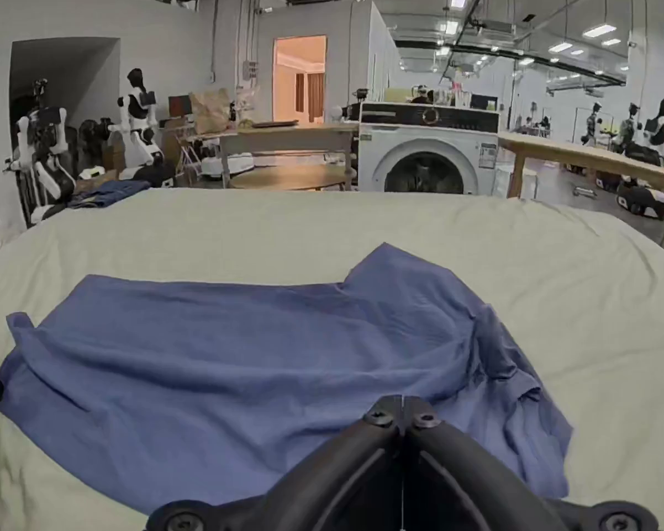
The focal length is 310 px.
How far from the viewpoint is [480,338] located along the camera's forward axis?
0.280 meters

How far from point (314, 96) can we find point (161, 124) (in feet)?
10.891

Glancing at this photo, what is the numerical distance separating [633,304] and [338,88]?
631.6cm

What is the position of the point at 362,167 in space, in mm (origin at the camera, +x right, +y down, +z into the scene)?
(122, -420, 1302)

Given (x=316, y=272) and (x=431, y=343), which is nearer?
(x=431, y=343)

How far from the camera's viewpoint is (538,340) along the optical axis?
0.295 meters

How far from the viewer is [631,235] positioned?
55.2 cm

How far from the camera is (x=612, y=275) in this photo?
0.397m

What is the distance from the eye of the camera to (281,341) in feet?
1.069

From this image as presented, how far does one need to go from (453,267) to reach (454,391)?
0.258 metres

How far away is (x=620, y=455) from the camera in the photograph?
0.501ft

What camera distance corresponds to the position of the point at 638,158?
116.6 centimetres

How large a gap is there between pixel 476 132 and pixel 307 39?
598.2 cm

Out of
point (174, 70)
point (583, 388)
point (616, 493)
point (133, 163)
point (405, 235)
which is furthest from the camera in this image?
point (174, 70)

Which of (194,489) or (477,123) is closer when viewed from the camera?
(194,489)

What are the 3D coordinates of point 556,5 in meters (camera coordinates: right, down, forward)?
(5.094, -6.648, 4.545)

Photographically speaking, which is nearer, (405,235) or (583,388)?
(583,388)

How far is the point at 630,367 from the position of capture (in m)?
0.227

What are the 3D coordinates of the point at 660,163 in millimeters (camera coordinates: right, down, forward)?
(2003, -660, 1121)

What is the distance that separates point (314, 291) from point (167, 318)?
7.59 inches

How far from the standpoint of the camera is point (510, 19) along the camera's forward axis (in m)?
5.360

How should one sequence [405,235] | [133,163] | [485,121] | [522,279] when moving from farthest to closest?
[133,163] > [485,121] > [405,235] > [522,279]

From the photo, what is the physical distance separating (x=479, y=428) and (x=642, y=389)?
208 millimetres
